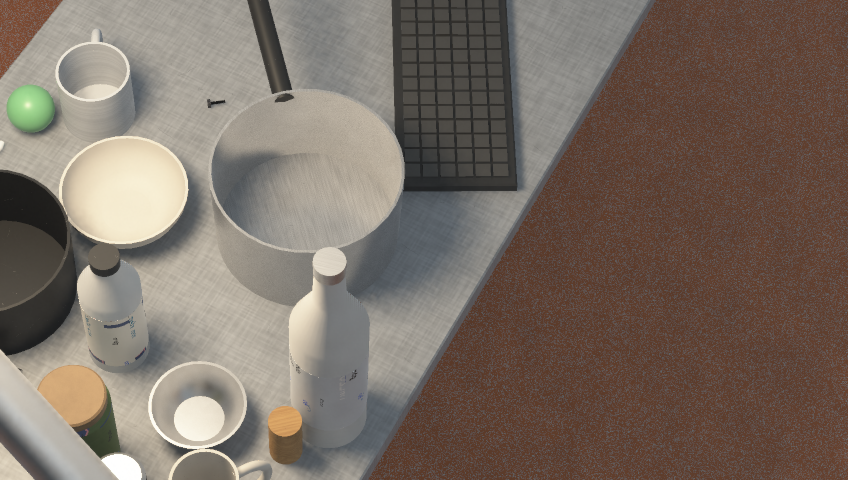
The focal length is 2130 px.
Next, the distance between the cylinder located at (285, 435) and the bottle located at (329, 356).
approximately 0.14 m
Find the depth of pixel (396, 298).
approximately 2.23 m
Could you estimate how far the cylinder located at (285, 435) is from the camera?
approximately 2.07 m
Which is nearer in depth, the bottle located at (329, 356) or the pot located at (303, 183)?
the bottle
Which has the larger distance to the camera, pixel (397, 442) or the mug located at (95, 90)?
pixel (397, 442)
distance from camera to pixel (345, 208)?
approximately 2.28 m
Find the distance between the mug located at (95, 90) and pixel (396, 298).
approximately 0.42 m
depth from camera for pixel (346, 422)
approximately 2.10 m
